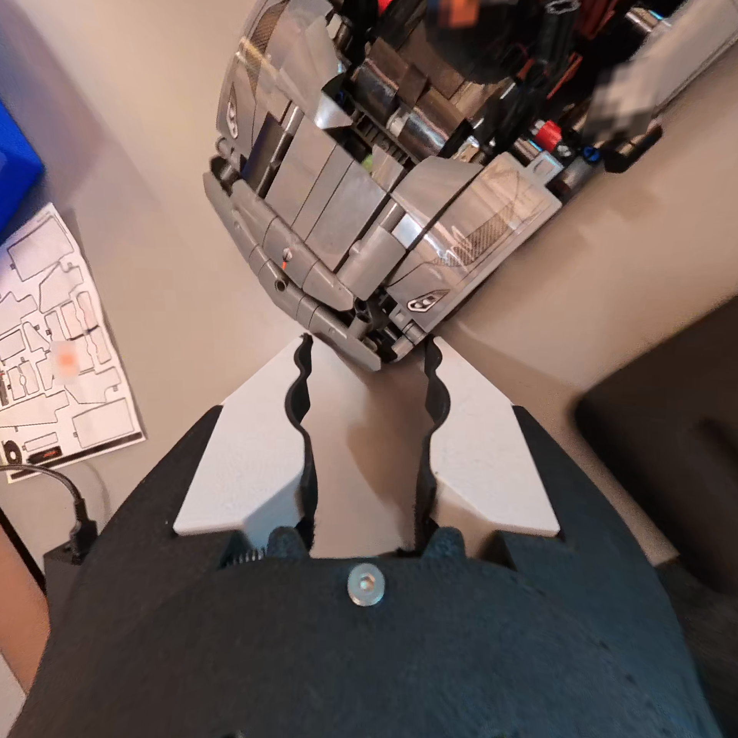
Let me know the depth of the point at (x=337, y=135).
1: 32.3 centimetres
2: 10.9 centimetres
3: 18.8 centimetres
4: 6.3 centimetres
2: 10.9 centimetres
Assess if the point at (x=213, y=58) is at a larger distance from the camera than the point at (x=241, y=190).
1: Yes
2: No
1: Yes
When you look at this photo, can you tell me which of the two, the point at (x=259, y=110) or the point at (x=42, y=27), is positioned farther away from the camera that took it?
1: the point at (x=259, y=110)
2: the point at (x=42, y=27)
2: the point at (x=42, y=27)
